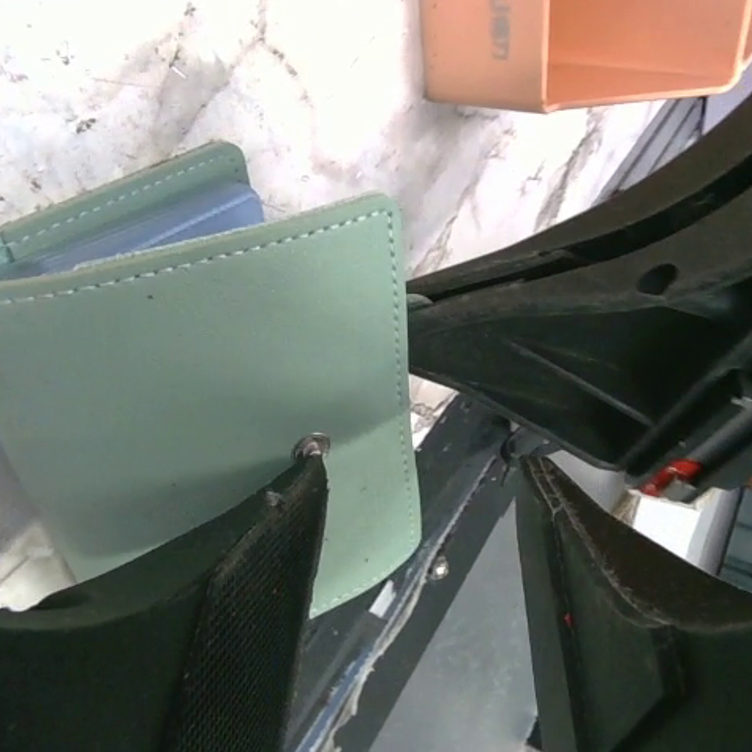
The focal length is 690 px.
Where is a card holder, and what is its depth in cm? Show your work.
Location: (169, 348)
Opposite edges: (19, 475), (405, 322)
Apparent size = √((405 − 19)² + (475 − 322)²) = 415 px
Physical size ≈ 7.9 cm
Depth = focal length × physical size ÷ apparent size = 690 × 7.9 ÷ 415 = 13.1 cm
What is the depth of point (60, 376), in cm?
11.7
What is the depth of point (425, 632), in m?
0.354
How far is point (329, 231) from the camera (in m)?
0.132
